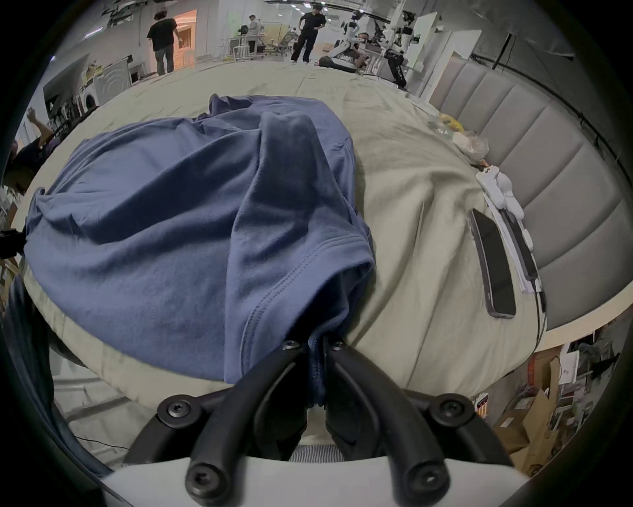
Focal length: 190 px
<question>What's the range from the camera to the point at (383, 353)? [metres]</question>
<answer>I'd estimate 0.115 m.</answer>
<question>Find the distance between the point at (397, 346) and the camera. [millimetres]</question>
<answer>About 118 mm from the camera.</answer>
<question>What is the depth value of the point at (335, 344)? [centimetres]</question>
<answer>Approximately 8.9 cm.</answer>
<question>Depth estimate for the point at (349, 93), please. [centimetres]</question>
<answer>Approximately 36.4 cm.</answer>
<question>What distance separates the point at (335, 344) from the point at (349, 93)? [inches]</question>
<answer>Around 21.4 in, point to point.</answer>
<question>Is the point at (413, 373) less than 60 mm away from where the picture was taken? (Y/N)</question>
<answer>N.</answer>
